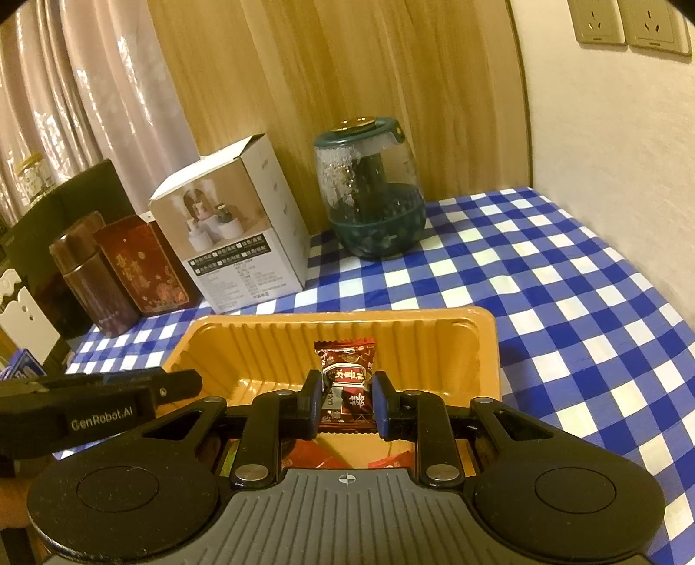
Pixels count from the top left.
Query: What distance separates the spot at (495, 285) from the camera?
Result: Approx. 318 mm
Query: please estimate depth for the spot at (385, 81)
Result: Approx. 371 mm
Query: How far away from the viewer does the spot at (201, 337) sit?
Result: Approx. 294 mm
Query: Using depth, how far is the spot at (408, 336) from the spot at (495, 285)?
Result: Approx. 149 mm
